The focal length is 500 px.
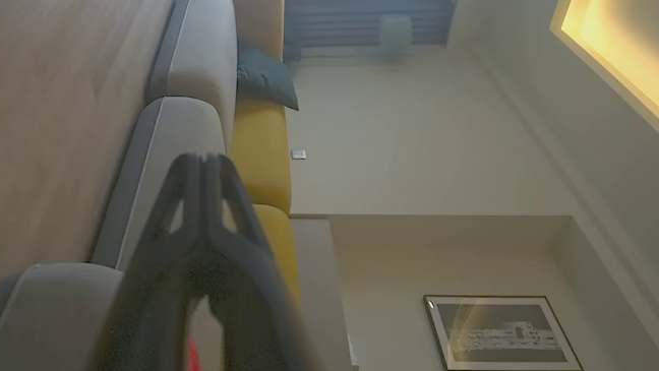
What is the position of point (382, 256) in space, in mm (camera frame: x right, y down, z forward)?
(267, 376, 2914)

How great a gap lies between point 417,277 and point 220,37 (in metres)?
1.612

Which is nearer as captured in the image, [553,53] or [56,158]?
[56,158]

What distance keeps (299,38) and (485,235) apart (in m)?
2.035

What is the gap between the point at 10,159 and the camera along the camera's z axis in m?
0.884

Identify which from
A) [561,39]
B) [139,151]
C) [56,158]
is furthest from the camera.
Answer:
[561,39]

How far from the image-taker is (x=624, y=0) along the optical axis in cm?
328.3

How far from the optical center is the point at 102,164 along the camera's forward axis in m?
1.448

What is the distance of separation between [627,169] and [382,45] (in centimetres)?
182.9

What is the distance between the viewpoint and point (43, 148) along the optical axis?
1.025m

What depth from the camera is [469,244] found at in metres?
3.009

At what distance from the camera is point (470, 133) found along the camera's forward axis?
3.401m

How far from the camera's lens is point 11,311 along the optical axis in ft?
2.234

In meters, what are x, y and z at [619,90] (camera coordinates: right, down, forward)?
(1.569, -0.536, 3.045)

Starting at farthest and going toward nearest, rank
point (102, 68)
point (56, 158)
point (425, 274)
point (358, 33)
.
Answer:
point (358, 33) > point (425, 274) > point (102, 68) > point (56, 158)

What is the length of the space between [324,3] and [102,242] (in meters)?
3.026

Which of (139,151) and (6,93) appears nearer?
(6,93)

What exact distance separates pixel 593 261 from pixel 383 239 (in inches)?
39.69

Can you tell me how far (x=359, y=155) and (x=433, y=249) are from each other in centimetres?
65.9

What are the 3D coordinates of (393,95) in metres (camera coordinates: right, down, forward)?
(0.438, -0.649, 3.652)

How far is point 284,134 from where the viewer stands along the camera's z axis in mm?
2668

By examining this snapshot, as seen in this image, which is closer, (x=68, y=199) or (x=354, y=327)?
(x=68, y=199)

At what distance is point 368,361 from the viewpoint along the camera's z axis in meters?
2.462
